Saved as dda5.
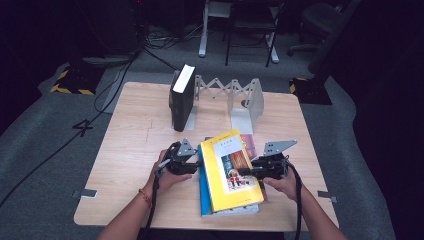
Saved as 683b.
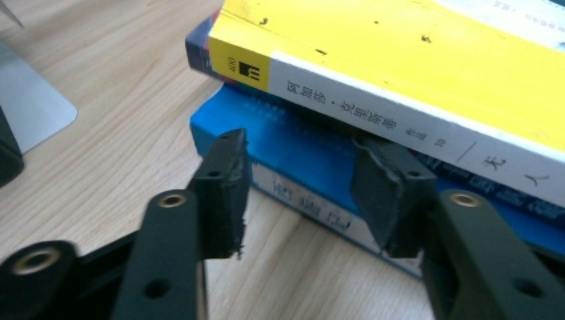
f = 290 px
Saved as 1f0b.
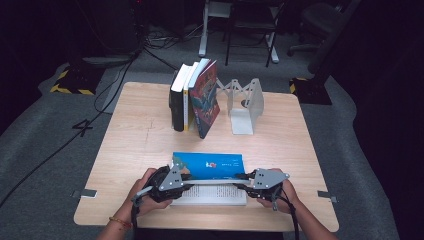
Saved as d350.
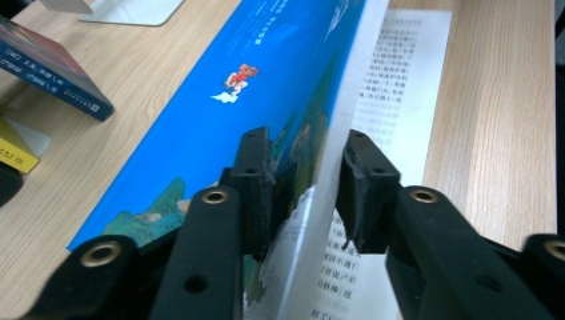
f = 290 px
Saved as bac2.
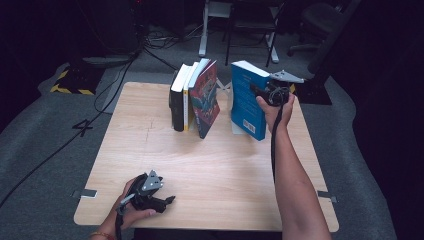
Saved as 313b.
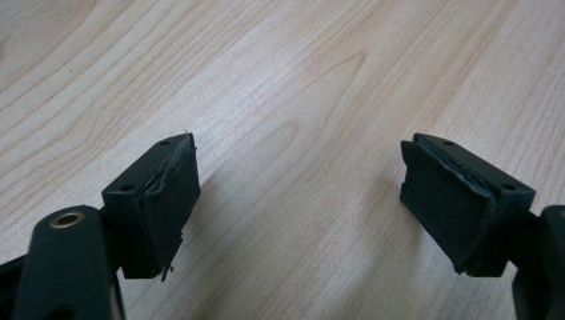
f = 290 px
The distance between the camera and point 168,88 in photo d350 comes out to 0.255 metres.
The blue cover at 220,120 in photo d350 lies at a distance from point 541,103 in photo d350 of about 0.203 metres.
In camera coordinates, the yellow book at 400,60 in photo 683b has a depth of 0.075 metres.
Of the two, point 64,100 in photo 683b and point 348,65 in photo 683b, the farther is point 64,100 in photo 683b.
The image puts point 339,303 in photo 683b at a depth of 0.117 metres.
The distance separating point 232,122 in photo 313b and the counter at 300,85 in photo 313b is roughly 0.033 metres.
